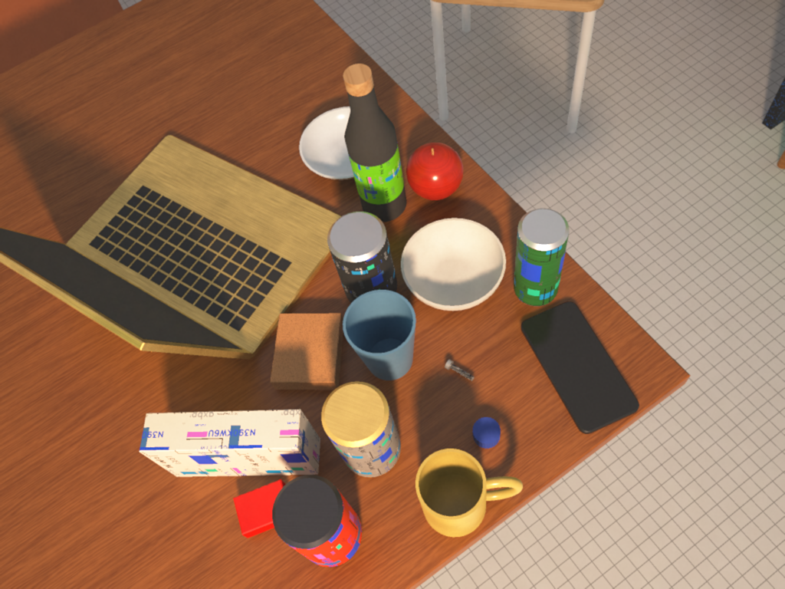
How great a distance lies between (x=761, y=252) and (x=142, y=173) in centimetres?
154.0

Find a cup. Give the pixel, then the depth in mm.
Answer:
(382, 332), 835 mm

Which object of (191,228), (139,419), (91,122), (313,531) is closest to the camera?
(313,531)

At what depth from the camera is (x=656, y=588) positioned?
1487mm

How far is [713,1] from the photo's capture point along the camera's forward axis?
7.439 feet

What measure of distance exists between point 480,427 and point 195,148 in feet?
1.873

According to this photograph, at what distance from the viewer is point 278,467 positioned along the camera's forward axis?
0.759 metres

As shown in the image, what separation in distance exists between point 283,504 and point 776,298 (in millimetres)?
1541

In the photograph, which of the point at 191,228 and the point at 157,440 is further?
the point at 191,228

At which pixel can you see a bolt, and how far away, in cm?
[458, 370], 81.5 cm

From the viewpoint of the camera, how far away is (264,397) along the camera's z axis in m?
0.834

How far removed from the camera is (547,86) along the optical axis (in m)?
2.176

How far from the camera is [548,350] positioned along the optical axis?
0.813 m

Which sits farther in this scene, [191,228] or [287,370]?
[191,228]

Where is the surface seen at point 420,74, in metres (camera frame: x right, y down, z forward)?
(0.089, -0.700, 2.260)

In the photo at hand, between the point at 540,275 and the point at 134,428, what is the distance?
0.500 m

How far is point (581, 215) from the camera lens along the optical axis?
6.370ft

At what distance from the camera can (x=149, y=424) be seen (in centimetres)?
72.5

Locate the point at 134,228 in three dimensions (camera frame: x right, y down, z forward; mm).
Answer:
(-347, -88, 958)
